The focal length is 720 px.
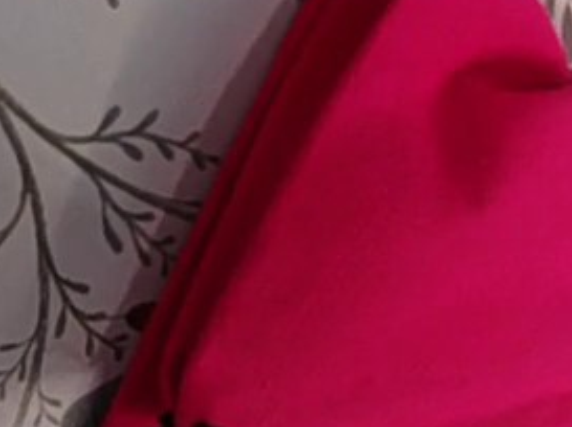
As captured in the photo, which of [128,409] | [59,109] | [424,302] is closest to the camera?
[59,109]

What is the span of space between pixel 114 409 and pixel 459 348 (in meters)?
0.08

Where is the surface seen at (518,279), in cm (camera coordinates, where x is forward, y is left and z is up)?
(15.6, -5.2, -1.6)

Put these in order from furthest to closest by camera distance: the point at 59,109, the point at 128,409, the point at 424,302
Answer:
the point at 424,302 > the point at 128,409 > the point at 59,109

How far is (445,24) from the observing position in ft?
0.38

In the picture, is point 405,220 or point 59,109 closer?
point 59,109

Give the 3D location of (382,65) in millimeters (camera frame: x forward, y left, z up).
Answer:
(110, -15, 23)

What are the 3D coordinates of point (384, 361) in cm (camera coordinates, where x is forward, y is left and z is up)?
(13.8, -2.0, -2.9)

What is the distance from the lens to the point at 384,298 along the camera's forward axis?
13.1 cm

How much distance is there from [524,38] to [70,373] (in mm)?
100

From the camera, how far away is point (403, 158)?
0.12m

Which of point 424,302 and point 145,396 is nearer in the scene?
point 145,396

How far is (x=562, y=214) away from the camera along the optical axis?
156 millimetres

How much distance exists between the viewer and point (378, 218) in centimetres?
12.2

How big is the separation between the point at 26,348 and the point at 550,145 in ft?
0.34

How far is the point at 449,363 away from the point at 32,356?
8.9 centimetres

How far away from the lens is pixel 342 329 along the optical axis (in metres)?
0.13

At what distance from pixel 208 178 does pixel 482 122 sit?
0.05 m

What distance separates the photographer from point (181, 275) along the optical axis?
4.29 inches

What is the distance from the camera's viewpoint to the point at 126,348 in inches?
4.40

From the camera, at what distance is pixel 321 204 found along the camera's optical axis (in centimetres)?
11.3

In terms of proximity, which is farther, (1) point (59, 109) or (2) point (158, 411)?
(2) point (158, 411)
